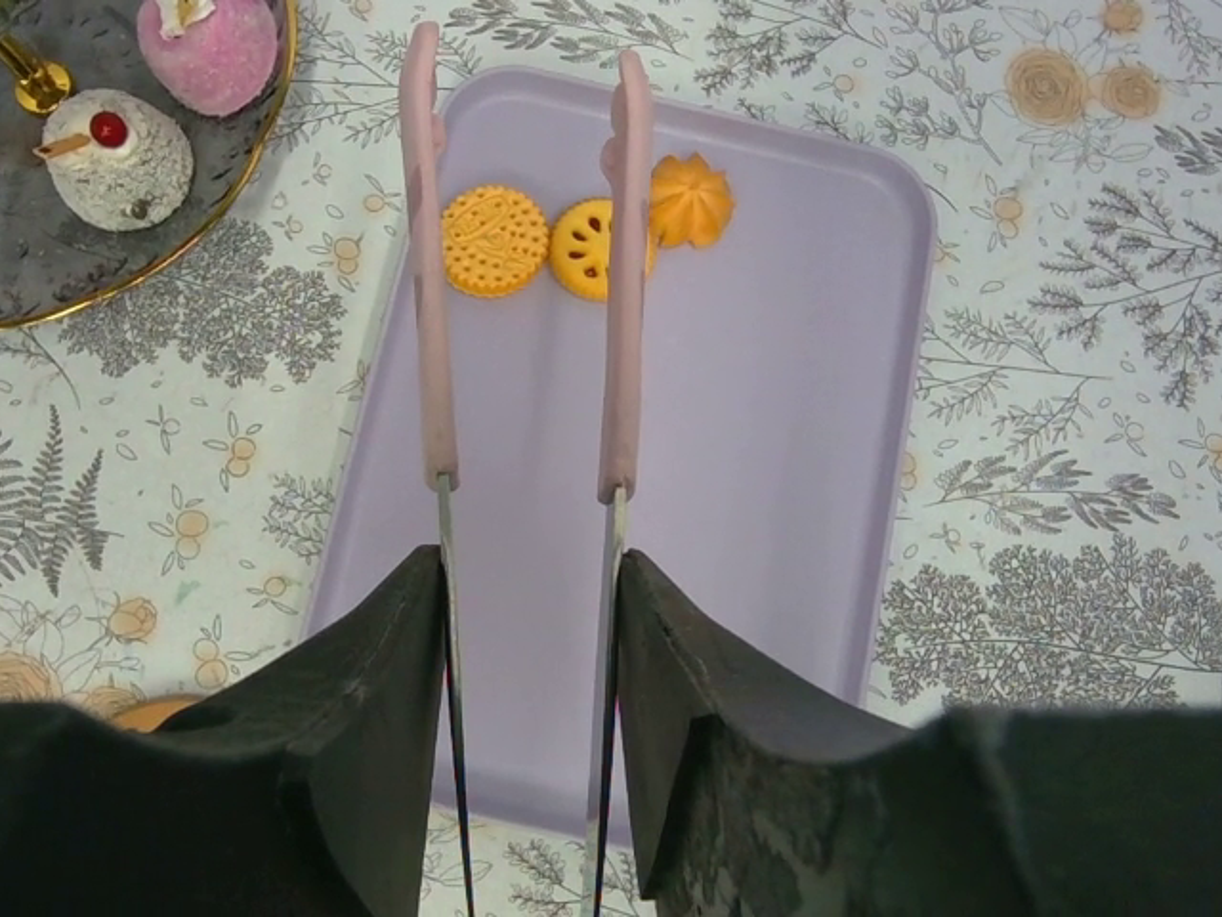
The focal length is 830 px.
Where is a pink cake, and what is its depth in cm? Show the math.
Location: (212, 46)
Opposite edges: (144, 59), (277, 59)
Size in the image = 277 - 144 = 133 px
Physical size ≈ 5.2 cm
Depth = focal length · physical size / size in the image = 830 · 5.2 / 133 = 32.5 cm
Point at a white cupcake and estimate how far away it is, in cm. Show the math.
Location: (117, 157)
Opposite edges: (78, 218), (150, 105)
Size in the image = √((150 - 78)² + (218 - 105)²) = 134 px
Physical size ≈ 5.5 cm
Depth = focal length · physical size / size in the image = 830 · 5.5 / 134 = 34.1 cm
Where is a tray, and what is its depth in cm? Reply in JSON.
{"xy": [787, 423], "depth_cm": 35.0}
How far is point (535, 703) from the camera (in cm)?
32.9
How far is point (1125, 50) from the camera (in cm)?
38.6
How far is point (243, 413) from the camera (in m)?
0.343
